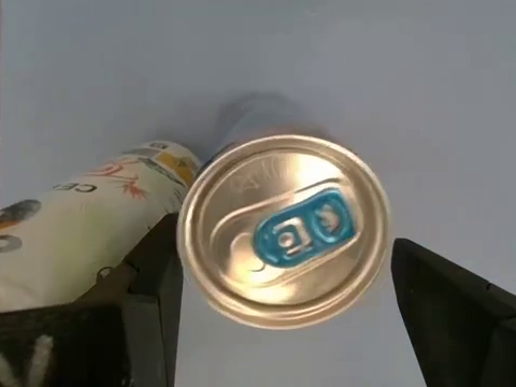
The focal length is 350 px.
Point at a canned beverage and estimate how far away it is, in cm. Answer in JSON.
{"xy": [284, 234], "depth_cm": 7.9}
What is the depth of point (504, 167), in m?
0.22
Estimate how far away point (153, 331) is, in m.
0.07
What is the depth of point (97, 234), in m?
0.09
